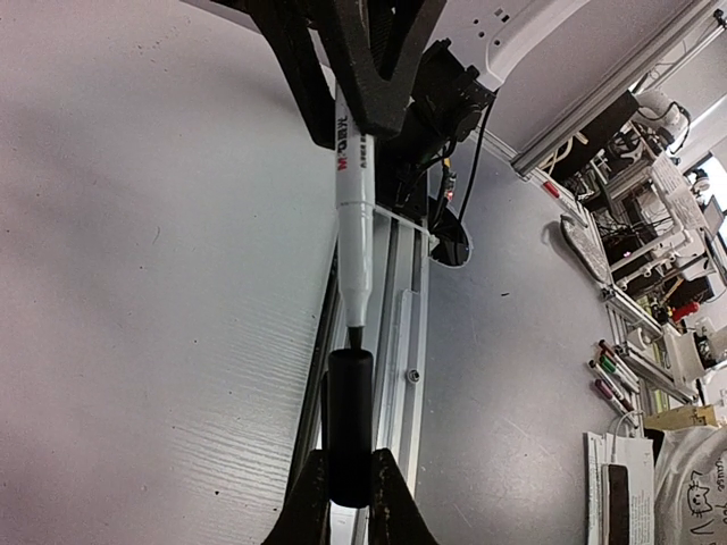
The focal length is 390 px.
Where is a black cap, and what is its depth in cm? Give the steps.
Pixel: (350, 426)
Endpoints: (325, 426), (372, 427)
Span in the image = sqrt((372 - 325)^2 + (427 - 426)^2) = 47 px
True span: about 1.1 cm
Depth = focal length * true span / span in the image = 390 * 1.1 / 47 = 9.1 cm
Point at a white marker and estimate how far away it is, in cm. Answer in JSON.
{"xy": [352, 216], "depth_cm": 9.2}
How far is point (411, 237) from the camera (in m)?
0.409
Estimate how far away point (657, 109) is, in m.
1.333
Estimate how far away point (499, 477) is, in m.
0.312
